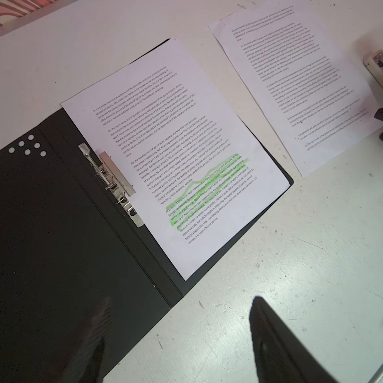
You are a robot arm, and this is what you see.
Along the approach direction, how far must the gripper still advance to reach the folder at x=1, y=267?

14.4 centimeters

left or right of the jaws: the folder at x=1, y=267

Left

